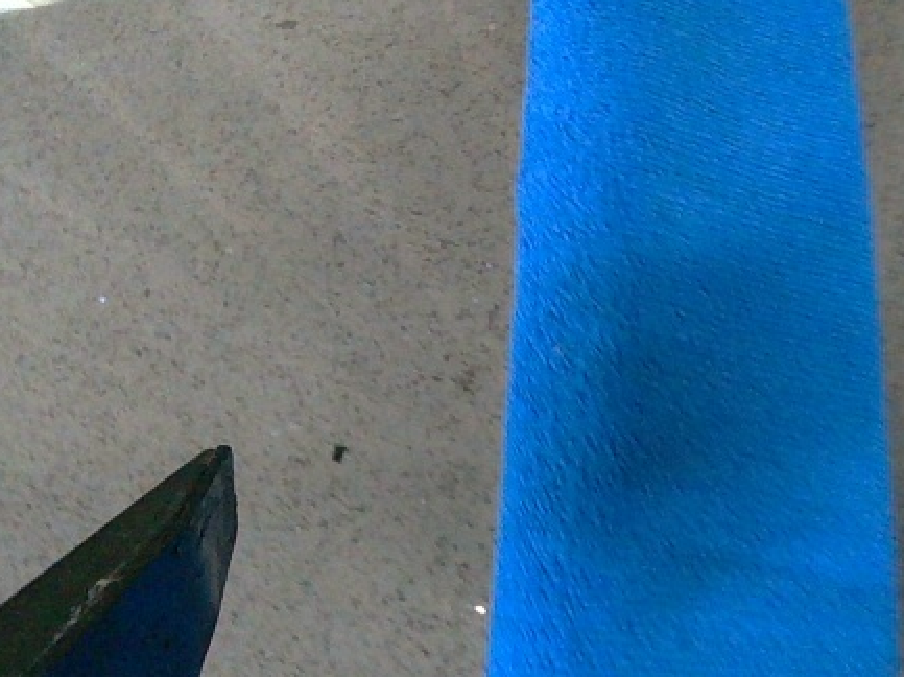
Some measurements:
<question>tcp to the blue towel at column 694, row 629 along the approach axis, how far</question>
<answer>3.6 cm.</answer>
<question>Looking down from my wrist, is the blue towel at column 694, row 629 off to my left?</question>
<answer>No.</answer>
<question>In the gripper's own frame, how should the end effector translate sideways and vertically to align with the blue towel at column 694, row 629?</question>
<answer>3.3 cm right / 7.1 cm down.</answer>
